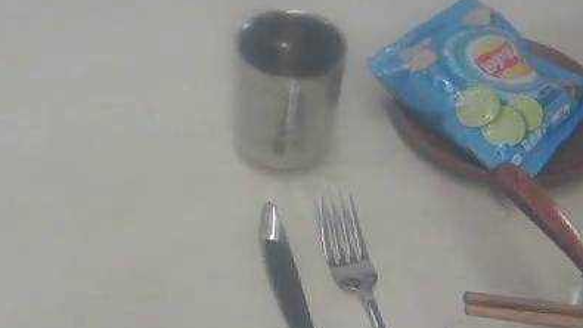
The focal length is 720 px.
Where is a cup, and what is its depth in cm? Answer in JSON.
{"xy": [291, 52], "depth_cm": 45.4}
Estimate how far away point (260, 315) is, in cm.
40.5
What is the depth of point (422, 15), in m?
0.591
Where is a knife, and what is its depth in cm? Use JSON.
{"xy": [278, 256], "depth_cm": 42.9}
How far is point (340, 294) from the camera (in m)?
0.415
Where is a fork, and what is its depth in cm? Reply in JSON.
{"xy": [343, 241], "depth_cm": 43.7}
